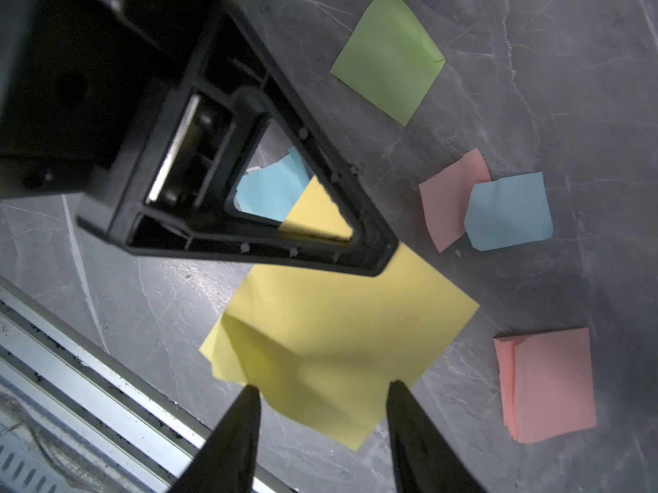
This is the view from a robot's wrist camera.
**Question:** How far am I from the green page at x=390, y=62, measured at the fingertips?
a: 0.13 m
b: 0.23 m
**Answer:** b

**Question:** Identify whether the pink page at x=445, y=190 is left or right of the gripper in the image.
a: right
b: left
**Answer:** a

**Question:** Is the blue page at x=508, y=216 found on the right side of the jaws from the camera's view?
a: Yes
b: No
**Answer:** a

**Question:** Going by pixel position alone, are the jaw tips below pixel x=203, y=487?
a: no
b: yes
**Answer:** a

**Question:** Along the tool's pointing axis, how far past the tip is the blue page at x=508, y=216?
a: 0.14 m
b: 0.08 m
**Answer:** a

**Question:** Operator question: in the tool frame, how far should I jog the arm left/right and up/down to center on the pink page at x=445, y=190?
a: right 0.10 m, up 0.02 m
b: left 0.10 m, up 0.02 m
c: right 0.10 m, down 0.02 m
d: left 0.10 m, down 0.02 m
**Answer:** a

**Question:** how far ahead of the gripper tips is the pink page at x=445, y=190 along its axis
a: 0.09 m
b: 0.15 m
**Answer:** b

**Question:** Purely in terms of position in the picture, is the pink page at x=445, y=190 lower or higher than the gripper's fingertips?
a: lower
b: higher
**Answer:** b

